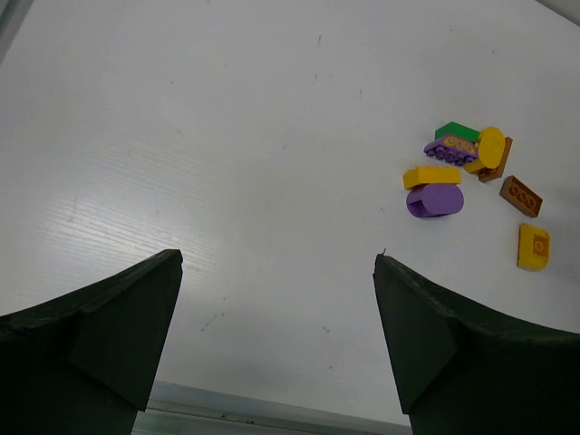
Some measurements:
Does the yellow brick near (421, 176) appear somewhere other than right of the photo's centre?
No
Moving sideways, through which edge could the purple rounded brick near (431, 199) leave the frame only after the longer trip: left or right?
Left
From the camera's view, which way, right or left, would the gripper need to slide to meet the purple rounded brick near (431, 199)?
Right
